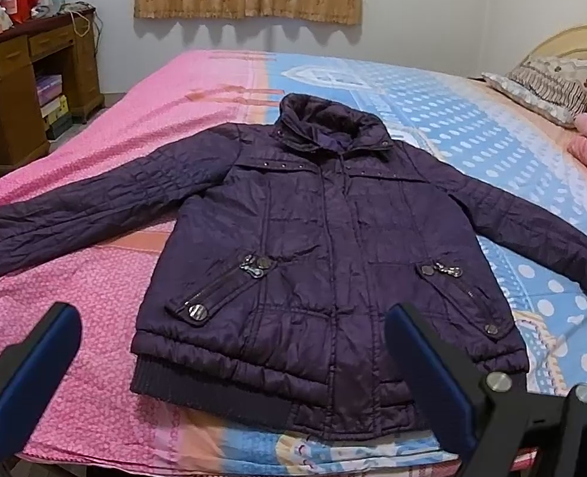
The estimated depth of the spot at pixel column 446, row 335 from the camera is 35 cm.
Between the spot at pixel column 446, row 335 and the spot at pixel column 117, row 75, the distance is 259 cm.
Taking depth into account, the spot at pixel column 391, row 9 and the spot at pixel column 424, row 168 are 196 cm apart.
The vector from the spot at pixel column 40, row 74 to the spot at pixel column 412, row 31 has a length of 241 cm.
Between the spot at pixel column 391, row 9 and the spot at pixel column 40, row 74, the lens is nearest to the spot at pixel column 40, row 74.
